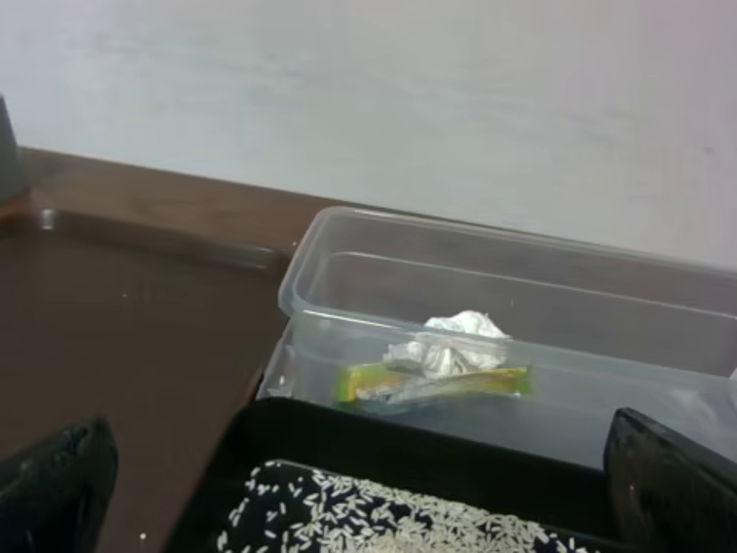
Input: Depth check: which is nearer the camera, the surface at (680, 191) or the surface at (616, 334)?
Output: The surface at (616, 334), by the look of it.
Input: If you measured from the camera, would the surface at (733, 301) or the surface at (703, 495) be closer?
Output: The surface at (703, 495) is nearer the lens.
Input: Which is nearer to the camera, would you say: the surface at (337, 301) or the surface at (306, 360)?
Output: It's the surface at (306, 360).
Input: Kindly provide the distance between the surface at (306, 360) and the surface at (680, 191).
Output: Roughly 462 millimeters in a straight line.
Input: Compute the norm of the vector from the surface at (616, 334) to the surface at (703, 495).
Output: It's about 323 millimeters.
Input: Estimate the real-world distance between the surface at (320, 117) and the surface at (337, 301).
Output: Somewhere around 282 millimeters.
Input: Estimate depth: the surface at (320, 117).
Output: 556 millimeters, roughly.
